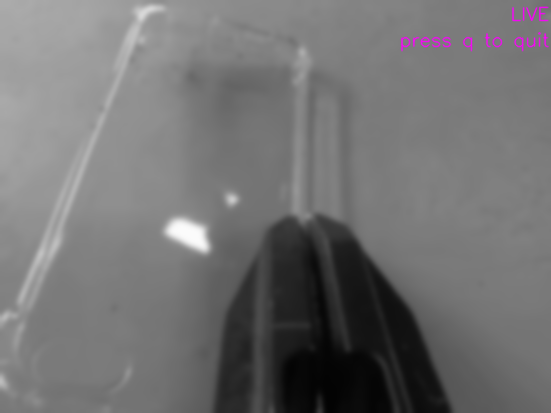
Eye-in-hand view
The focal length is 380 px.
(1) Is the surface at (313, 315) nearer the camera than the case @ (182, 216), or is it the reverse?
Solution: I'd say the surface at (313, 315).
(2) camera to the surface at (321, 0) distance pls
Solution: It's roughly 156 millimetres from the lens.
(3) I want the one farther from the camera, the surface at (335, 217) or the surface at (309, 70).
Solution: The surface at (309, 70), it's more distant.
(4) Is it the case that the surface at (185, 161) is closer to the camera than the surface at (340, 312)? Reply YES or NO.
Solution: NO.
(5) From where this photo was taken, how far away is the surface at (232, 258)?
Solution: Around 101 millimetres.
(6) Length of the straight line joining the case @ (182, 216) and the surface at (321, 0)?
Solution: I get 110 millimetres.
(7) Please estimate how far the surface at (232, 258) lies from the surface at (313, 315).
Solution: My estimate is 42 millimetres.
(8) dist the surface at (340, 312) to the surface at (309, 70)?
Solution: Approximately 98 millimetres.
